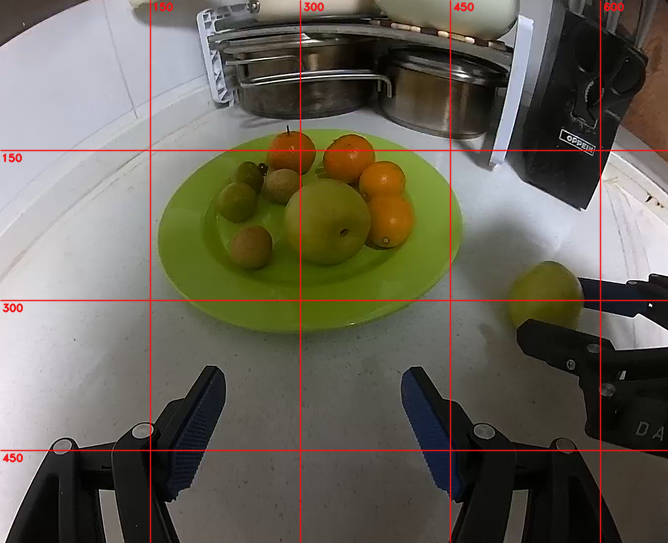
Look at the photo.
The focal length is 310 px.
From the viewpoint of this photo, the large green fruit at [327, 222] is 16.0 centimetres away.
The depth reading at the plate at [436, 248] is 18.4 centimetres.
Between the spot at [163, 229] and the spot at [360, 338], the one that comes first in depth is the spot at [360, 338].
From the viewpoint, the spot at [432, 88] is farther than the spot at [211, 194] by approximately 4.8 centimetres.
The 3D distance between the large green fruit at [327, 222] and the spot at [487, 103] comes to 29.1 centimetres.
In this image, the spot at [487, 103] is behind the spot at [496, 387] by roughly 14.9 centimetres.
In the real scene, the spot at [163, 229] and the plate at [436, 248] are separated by 18.9 centimetres, point to point.
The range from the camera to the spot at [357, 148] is 22.2 centimetres.
